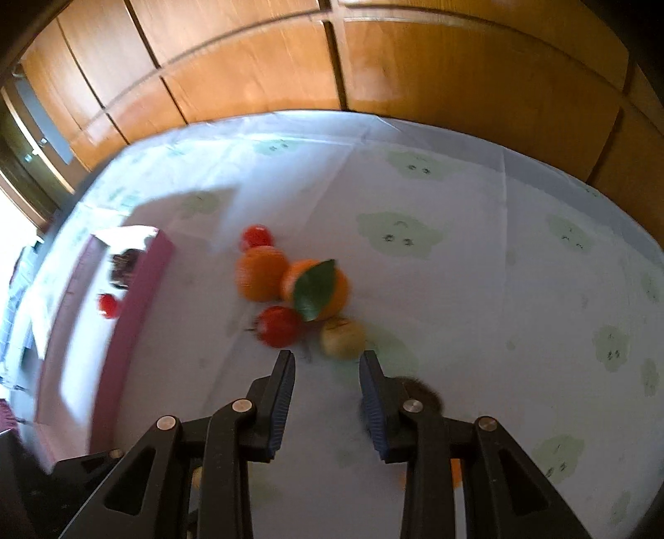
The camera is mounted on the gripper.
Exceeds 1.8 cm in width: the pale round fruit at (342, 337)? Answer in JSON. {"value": true}
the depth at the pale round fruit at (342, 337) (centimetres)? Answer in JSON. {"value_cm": 14.2}
